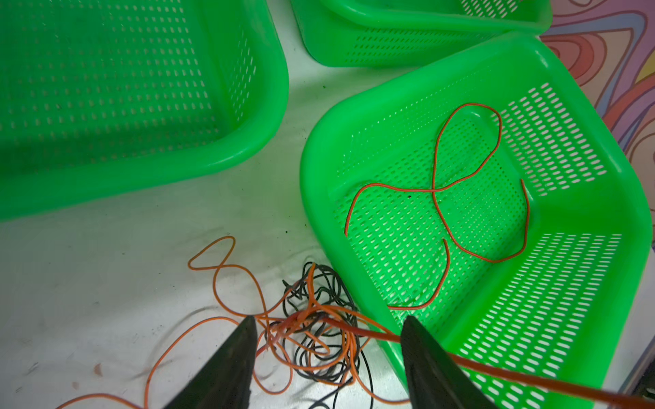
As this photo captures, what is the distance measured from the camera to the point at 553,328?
206mm

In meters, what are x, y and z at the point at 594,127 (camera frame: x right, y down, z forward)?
(0.322, -0.083, 0.277)

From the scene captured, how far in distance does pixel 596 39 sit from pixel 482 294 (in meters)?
0.60

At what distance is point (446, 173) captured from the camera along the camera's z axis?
0.30 metres

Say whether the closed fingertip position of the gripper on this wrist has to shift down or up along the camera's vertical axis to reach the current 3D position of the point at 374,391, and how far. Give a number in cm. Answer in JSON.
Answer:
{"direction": "down", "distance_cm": 11.4}

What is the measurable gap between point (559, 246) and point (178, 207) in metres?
0.43

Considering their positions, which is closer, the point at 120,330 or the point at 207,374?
the point at 207,374

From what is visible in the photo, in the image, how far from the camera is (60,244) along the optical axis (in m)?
0.17

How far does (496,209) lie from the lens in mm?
315

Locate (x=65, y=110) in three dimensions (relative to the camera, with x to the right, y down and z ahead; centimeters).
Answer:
(-21.1, -6.7, 18.3)

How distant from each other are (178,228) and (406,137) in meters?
0.26

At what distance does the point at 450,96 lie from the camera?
268mm

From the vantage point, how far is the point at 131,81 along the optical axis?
204 millimetres

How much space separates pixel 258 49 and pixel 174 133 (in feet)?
0.37

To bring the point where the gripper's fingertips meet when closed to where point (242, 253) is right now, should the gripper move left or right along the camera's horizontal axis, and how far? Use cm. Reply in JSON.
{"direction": "left", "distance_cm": 7.7}

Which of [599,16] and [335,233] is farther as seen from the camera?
[599,16]

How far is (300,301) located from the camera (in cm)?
20.9

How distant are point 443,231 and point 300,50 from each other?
0.27m

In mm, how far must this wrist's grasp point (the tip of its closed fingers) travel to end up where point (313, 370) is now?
133

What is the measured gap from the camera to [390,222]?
255 mm

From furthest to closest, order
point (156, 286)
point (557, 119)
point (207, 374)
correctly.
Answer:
point (557, 119)
point (156, 286)
point (207, 374)

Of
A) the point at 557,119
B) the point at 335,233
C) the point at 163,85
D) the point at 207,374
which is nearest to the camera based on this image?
the point at 207,374

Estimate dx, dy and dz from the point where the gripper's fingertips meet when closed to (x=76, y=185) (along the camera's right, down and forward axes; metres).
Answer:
(-0.110, -0.057, 0.006)

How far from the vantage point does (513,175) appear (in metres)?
0.34

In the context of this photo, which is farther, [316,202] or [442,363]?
[316,202]

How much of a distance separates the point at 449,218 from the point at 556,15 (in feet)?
1.97

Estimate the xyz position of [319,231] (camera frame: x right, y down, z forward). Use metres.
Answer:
(-0.006, 0.017, 0.133)
